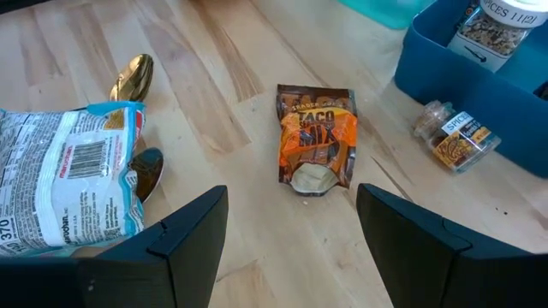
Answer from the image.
To grab the white-capped jar, should the gripper head right or left in the camera's view?
A. right B. left
A
To swap the places of the packet at 317,109 and the white-capped jar, which way in the image must the white-capped jar move, right or left?
A. left B. right
A
